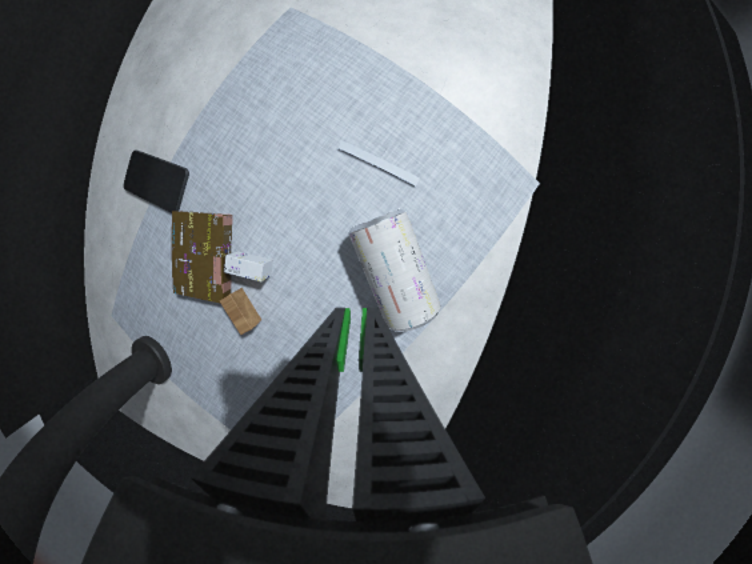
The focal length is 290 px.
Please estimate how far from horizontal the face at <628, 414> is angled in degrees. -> 90 deg.
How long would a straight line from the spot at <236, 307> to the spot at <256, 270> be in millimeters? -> 58 millimetres.
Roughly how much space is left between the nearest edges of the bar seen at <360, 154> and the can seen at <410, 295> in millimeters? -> 38 millimetres.
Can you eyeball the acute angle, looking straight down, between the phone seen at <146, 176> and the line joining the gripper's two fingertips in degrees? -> 23 deg.
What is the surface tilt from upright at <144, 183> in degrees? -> 90 deg.
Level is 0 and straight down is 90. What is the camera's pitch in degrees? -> 76 deg.
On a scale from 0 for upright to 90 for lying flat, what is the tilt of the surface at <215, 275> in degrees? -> 88 deg.
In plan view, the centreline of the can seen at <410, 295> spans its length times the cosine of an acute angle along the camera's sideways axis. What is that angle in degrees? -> 69 deg.
